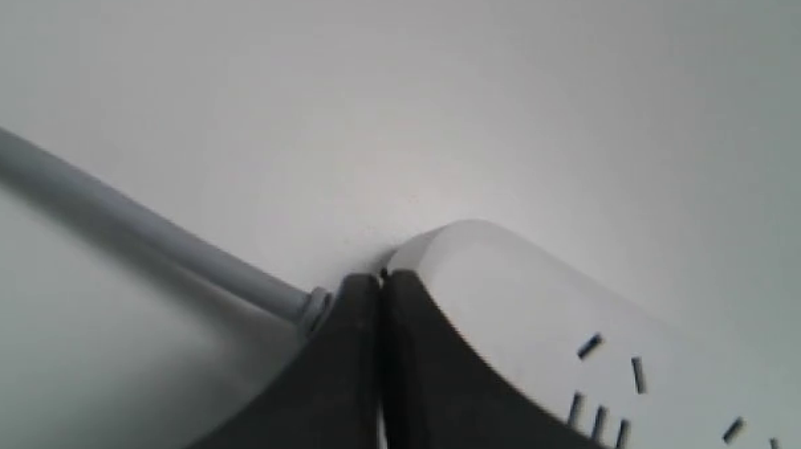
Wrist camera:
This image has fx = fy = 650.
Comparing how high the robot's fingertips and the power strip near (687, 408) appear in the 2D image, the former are higher.
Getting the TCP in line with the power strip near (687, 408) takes 6.9 cm right and 2.9 cm down.
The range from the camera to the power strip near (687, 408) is 14.8 cm.
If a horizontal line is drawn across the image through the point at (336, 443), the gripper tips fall above it.
